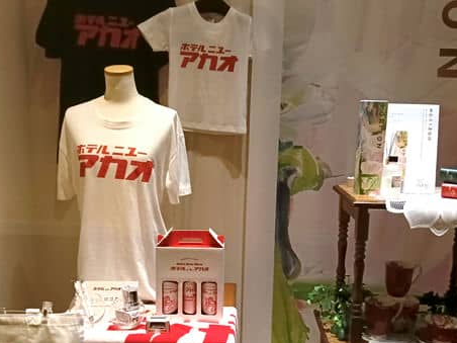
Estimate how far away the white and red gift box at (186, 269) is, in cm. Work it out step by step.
Edges: (190, 229), (190, 320)
Real span: about 27.8 cm
Span in pixels = 320 - 229 = 91 px
Focal length: about 510 px
Depth = focal length * real span / span in pixels = 510 * 27.8 / 91 = 155.8 cm
